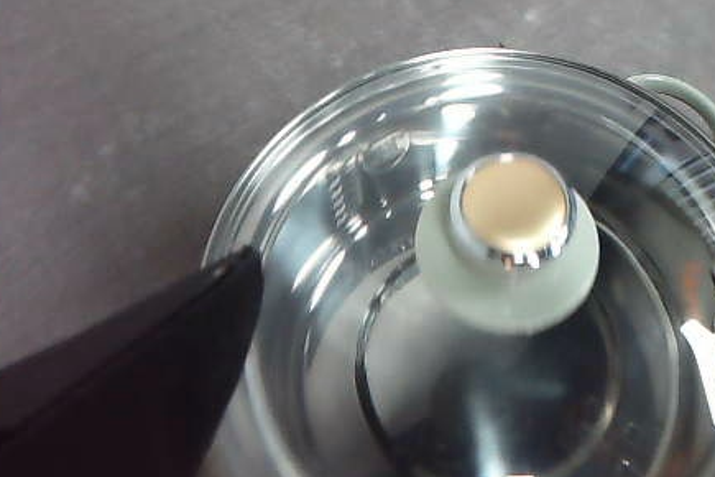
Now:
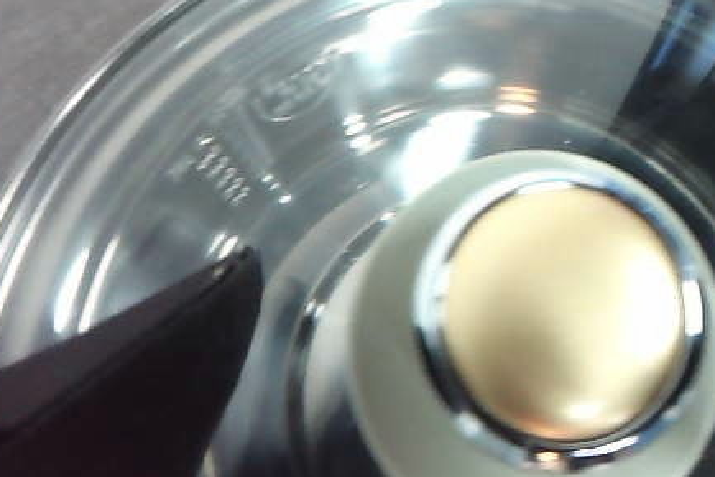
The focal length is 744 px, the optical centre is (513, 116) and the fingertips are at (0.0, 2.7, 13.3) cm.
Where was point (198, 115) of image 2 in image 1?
[331, 163]
